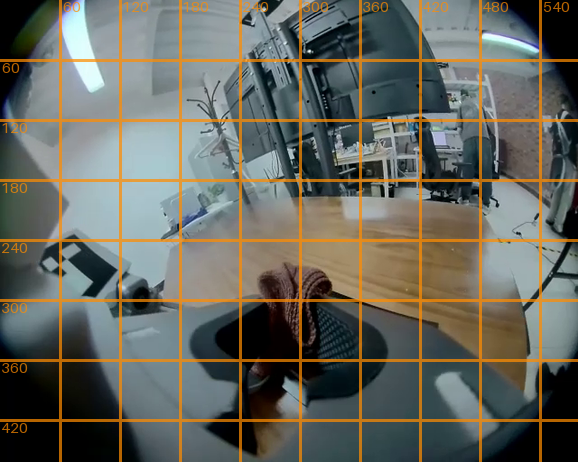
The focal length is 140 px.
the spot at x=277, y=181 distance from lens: 2.02 m
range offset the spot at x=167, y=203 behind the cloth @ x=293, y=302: 0.78 m
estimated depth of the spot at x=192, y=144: 1.64 m
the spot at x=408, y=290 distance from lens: 0.13 m
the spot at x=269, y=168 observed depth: 2.29 m
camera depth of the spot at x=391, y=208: 0.30 m
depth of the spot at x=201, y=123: 1.64 m
